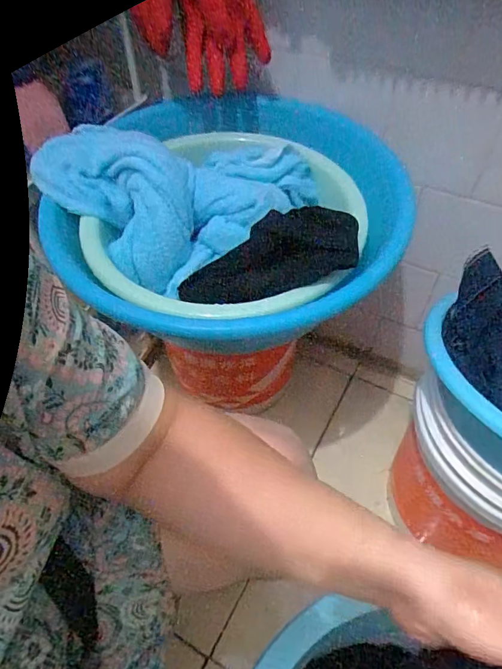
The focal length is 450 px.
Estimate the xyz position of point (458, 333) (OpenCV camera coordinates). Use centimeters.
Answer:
(25.3, -0.2, 55.2)

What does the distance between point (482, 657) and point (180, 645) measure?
1.974 feet

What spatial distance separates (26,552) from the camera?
0.945ft

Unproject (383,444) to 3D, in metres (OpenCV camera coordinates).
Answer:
(0.287, 0.237, 0.978)

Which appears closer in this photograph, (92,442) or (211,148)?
(92,442)

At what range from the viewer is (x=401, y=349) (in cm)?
94.3

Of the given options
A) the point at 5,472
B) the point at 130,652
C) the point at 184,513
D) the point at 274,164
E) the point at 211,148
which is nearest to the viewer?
the point at 5,472

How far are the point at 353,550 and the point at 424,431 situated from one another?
1.218 feet

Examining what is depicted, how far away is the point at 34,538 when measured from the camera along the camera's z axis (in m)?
0.293

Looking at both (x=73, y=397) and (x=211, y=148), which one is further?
(x=211, y=148)

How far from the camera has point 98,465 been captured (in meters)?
0.316

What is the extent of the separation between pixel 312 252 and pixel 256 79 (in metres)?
0.326

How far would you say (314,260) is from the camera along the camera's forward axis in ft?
1.689

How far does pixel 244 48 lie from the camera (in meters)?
0.628

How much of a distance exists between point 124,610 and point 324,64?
0.683m

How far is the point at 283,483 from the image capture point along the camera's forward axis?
319mm

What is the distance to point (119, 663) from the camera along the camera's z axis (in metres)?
0.418

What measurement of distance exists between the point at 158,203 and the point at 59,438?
339 mm

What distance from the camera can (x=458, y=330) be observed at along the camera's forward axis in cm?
55.2

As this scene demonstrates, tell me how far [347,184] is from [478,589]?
49.0 cm

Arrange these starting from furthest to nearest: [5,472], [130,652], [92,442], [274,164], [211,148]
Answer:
[211,148] > [274,164] > [130,652] > [92,442] > [5,472]

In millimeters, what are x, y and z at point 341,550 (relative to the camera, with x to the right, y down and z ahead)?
(59, 141, 294)

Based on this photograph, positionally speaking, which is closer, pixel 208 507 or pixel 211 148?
pixel 208 507
